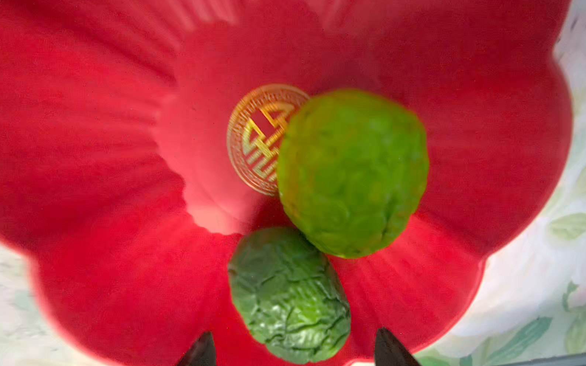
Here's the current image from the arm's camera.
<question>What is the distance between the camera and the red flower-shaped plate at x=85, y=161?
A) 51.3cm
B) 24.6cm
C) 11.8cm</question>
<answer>C)</answer>
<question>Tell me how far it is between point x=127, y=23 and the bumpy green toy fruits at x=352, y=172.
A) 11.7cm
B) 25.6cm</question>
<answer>A)</answer>
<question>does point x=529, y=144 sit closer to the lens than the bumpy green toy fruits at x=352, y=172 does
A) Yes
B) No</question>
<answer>B)</answer>
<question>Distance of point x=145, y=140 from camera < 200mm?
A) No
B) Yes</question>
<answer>B)</answer>
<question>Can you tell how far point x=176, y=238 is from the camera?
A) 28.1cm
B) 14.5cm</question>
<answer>B)</answer>
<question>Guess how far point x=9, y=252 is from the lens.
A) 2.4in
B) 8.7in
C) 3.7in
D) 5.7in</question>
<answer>D)</answer>
